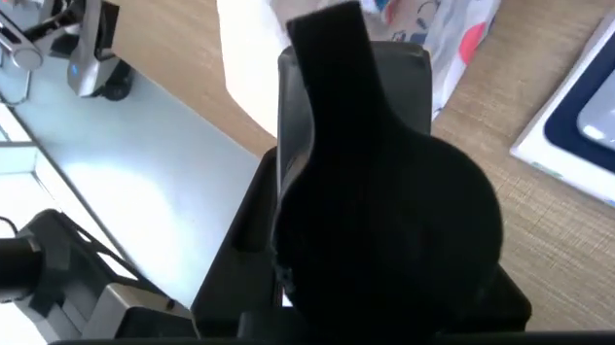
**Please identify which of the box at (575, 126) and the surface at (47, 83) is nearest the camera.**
The box at (575, 126)

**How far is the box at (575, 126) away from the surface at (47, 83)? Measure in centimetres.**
272.7 centimetres

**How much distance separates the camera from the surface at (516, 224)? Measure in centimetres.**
23.7 centimetres

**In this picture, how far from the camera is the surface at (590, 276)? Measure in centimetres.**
21.7 centimetres

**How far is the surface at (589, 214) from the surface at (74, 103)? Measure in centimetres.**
238.8 centimetres

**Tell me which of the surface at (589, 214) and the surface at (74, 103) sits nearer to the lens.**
The surface at (589, 214)

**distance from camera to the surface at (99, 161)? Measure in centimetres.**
180.3 centimetres

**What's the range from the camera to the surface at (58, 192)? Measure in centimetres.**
197.9 centimetres

